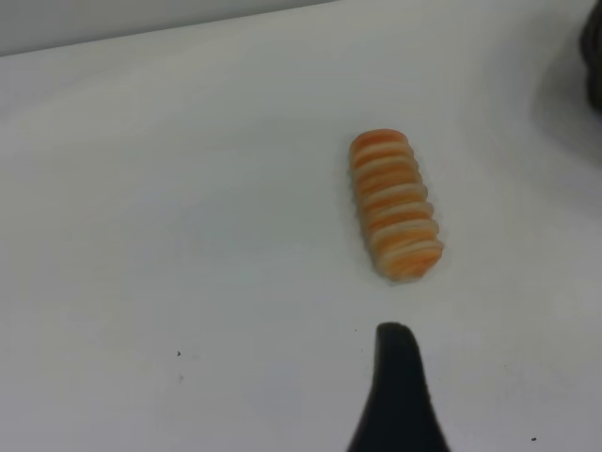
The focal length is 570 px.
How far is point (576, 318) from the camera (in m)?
0.50
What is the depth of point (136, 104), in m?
0.61
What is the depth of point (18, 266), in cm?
53.6
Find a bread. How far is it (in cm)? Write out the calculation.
Position in the image: (395, 201)
Edges: (371, 131), (414, 277)
Size in pixels = √((414 − 371)² + (277 − 131)²) = 152 px
Real size ≈ 14.6 cm
Depth = focal length × real size / size in pixels = 570 × 14.6 / 152 = 54.8 cm
